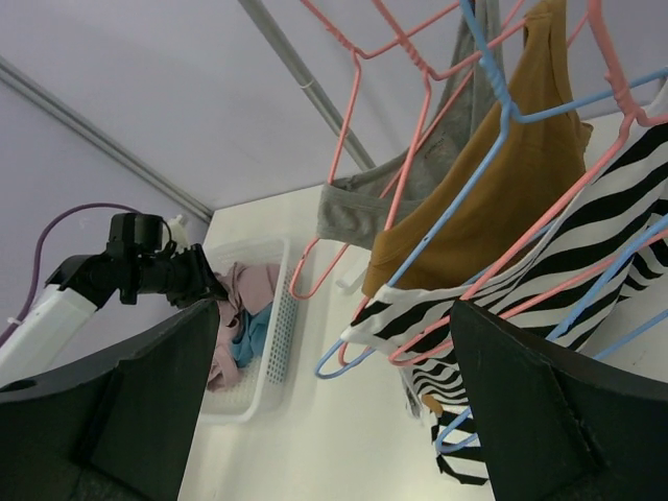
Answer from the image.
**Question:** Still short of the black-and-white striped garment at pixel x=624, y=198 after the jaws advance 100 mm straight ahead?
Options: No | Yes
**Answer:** Yes

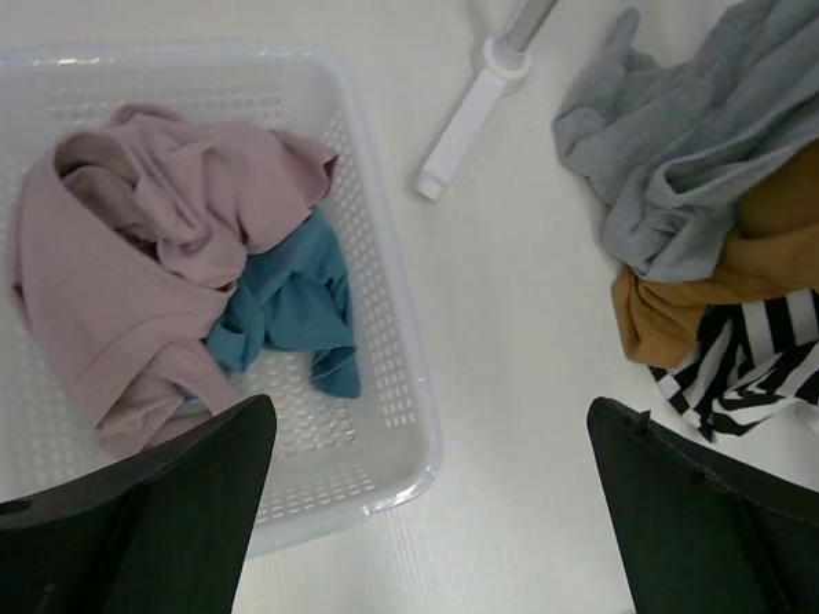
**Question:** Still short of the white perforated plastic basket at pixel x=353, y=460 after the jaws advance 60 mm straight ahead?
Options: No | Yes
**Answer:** Yes

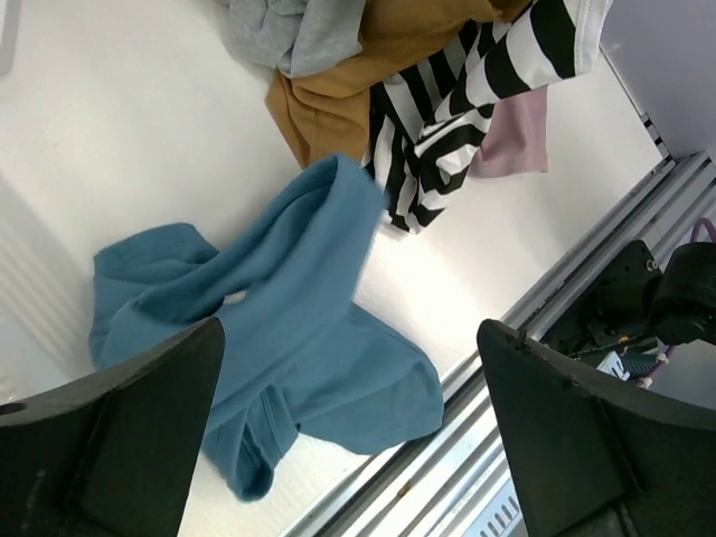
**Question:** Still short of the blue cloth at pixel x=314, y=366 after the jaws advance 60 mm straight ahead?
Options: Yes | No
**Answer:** Yes

